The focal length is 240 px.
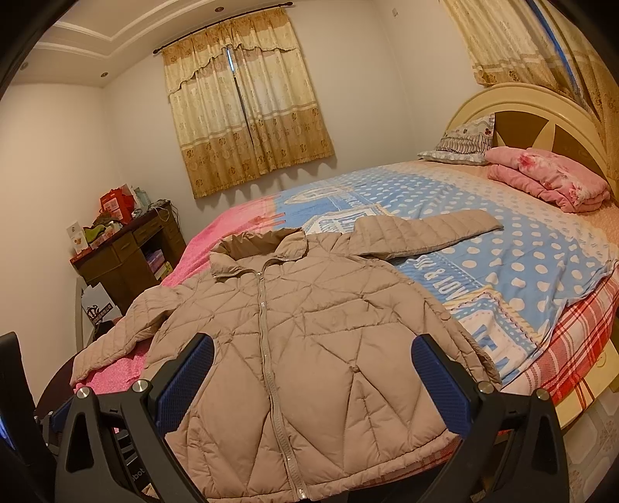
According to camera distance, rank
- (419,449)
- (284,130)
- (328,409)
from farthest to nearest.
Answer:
1. (284,130)
2. (328,409)
3. (419,449)

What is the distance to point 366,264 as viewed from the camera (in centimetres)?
44.1

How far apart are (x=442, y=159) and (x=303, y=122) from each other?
136.1cm

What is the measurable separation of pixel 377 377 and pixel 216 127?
95.18 inches

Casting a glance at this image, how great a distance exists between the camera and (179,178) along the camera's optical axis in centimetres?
209.6

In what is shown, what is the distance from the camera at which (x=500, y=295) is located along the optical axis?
29.0cm

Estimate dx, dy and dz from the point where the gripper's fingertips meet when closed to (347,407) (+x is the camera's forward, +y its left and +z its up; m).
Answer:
(0.089, -0.035, -0.115)

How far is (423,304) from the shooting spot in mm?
310

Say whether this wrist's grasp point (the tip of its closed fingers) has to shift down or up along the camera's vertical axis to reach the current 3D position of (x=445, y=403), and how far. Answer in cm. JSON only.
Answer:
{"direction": "down", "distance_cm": 2.1}

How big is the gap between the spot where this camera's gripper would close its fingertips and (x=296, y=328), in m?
0.212

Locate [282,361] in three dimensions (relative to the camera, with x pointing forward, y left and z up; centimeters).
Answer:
(28.4, 4.0, -12.4)

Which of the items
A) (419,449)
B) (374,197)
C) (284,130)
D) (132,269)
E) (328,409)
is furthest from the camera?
(284,130)

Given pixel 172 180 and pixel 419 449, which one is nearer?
pixel 419 449

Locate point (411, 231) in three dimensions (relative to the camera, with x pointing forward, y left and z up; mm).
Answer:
(505, -221, 75)

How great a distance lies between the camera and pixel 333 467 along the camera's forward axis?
0.567 ft

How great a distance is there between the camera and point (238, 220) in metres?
1.037

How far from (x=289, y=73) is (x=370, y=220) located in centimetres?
208.9

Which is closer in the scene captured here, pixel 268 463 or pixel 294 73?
pixel 268 463

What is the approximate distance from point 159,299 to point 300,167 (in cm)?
205.9

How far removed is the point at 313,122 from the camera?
6.433 ft

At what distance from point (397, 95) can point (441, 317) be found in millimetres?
2472

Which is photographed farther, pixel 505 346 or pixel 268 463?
pixel 505 346

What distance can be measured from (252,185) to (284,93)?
3.251ft

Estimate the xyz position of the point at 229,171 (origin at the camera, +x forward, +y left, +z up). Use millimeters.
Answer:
(2098, 827, 909)

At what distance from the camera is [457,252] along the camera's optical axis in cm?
42.4

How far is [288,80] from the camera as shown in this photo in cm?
174.3

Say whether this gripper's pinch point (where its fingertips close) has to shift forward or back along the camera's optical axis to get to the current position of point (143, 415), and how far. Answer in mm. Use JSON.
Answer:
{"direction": "back", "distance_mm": 78}
